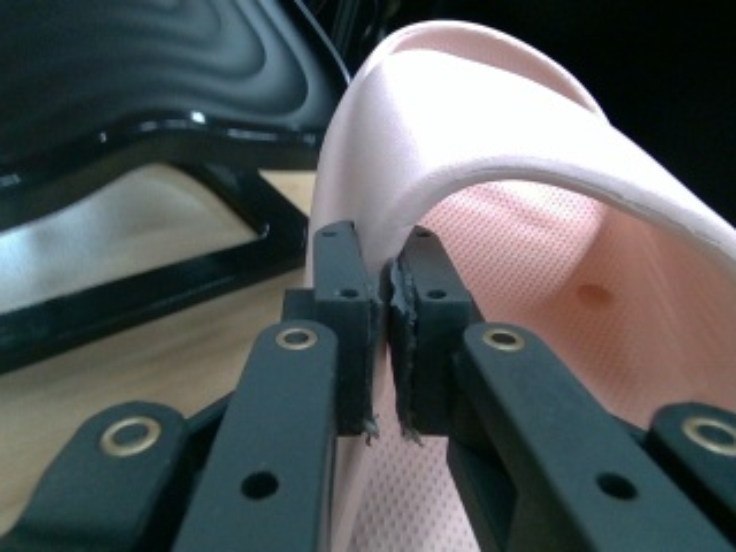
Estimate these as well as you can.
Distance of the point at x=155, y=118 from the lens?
8.3 inches
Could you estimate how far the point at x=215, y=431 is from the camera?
2.7 inches
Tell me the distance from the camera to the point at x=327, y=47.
12.3 inches
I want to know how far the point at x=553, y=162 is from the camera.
3.8 inches
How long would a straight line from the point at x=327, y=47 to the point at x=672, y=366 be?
10.3 inches
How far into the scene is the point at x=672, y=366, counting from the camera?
5.9 inches
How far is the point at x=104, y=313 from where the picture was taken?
9.9 inches
